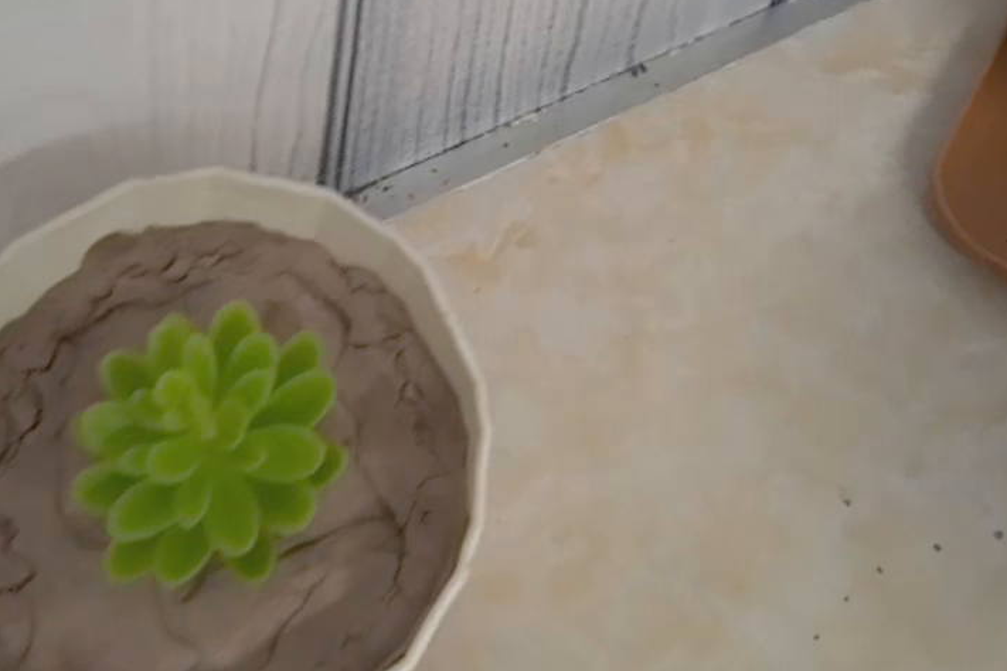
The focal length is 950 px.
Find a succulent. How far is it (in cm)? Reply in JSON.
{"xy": [204, 480], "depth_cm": 21.2}
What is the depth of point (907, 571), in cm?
33.0
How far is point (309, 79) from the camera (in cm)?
33.2
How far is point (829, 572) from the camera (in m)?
0.33
